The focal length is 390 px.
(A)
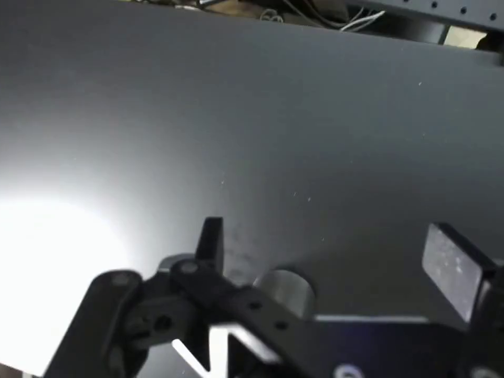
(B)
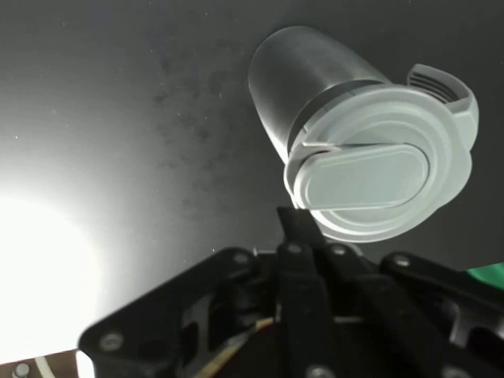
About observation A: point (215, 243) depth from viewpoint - 13.5 centimetres
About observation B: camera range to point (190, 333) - 9.8 centimetres
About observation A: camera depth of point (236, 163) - 52.5 centimetres
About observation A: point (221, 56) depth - 49.3 centimetres
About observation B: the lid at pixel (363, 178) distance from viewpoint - 19.1 centimetres
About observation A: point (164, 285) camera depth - 11.4 centimetres
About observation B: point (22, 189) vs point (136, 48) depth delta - 6.0 centimetres
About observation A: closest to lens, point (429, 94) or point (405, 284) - Point (429, 94)
